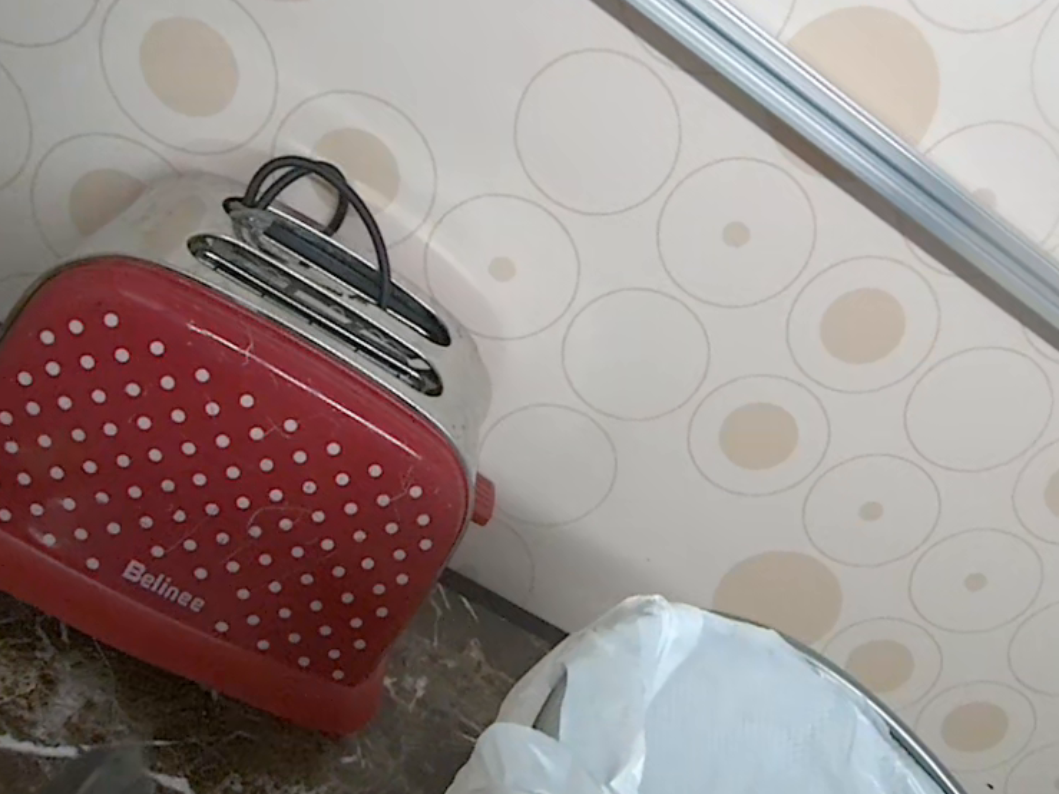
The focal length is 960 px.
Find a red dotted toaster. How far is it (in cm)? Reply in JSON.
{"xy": [202, 453], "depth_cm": 48.1}
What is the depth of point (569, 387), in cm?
69.0
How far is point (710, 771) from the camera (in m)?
0.41
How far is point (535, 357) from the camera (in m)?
0.68
